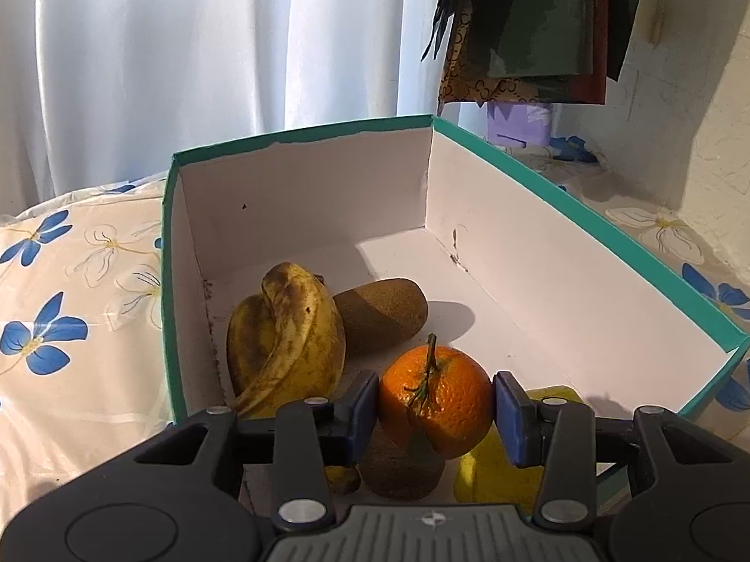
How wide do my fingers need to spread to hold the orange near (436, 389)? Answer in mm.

33 mm

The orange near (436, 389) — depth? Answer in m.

0.117 m

